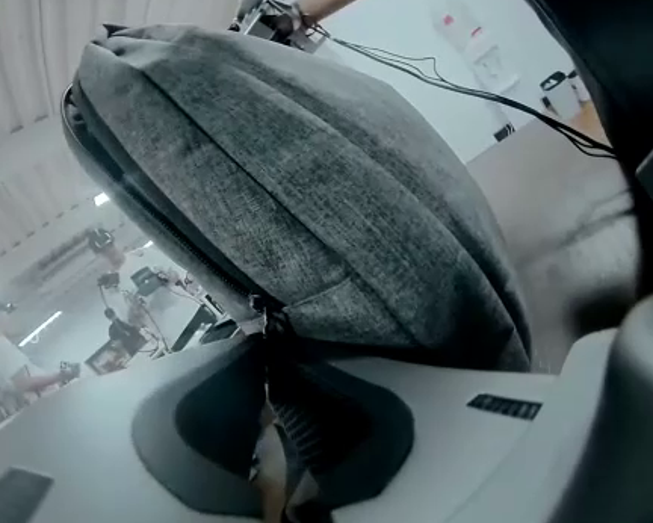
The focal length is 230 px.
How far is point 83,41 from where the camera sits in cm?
55.4

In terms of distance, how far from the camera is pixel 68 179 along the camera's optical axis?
1464mm

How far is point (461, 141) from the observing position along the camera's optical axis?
1722 millimetres

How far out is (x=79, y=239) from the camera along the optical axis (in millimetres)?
2415

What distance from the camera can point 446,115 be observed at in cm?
163.5

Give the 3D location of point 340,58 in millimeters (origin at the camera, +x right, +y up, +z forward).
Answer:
(254, 1924, 1718)

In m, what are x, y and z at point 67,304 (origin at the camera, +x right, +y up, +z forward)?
(-4.412, -1.054, 2.464)

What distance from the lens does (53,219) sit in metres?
1.65

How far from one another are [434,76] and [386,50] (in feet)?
1.47

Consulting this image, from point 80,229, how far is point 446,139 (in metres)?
4.48

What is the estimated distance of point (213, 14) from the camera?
4.353 feet

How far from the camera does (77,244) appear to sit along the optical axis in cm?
240.0

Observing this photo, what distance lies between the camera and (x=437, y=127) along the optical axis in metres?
1.72

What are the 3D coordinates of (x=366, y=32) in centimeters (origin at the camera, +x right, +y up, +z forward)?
(46.1, 183.3, 136.0)
